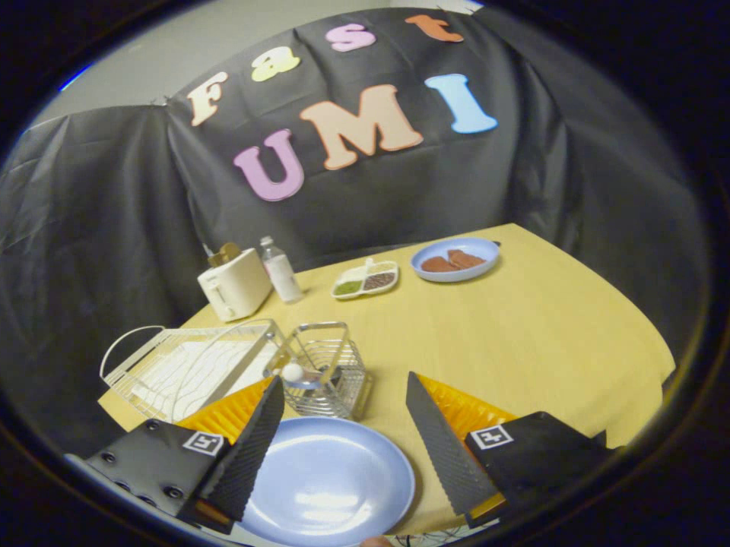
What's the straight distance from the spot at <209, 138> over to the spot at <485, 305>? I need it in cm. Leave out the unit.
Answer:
126.7
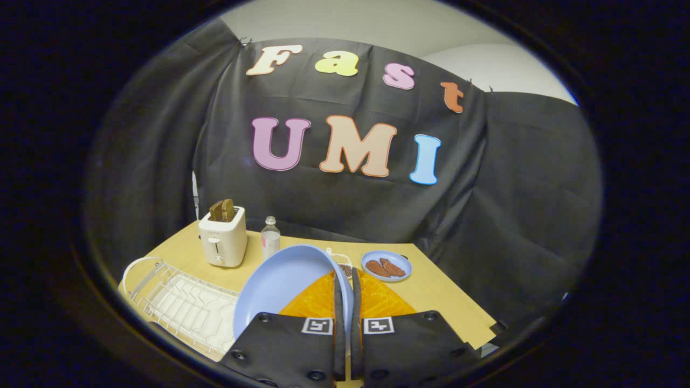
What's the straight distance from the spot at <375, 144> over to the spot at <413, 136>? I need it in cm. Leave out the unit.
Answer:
22.1
